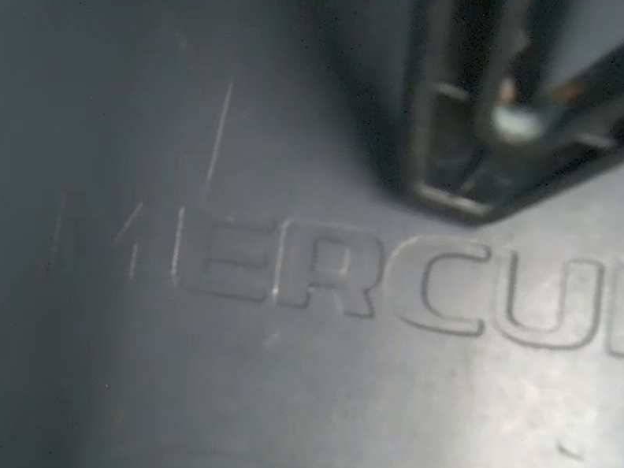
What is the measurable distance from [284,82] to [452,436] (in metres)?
0.055

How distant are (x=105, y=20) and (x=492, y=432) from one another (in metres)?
0.084

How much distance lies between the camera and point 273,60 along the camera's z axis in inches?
3.35

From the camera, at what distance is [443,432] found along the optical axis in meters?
0.079

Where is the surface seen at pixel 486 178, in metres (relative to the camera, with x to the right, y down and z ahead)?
(0.023, -0.006, 0.082)

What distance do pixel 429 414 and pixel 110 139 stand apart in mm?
63

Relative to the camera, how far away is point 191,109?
0.084 meters

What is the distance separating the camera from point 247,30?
0.282ft

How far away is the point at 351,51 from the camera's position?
0.284ft

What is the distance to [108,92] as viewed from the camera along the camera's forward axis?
84 mm

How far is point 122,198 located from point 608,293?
74 mm

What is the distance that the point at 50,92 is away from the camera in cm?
8.4

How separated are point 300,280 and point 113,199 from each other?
0.032 metres

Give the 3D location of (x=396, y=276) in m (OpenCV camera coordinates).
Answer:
(0.012, 0.007, 0.083)

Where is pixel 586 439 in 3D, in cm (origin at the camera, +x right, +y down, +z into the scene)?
(3.8, 2.8, 8.1)

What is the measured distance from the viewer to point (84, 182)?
82mm

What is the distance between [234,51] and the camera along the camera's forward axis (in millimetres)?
85

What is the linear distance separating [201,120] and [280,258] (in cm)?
2.3
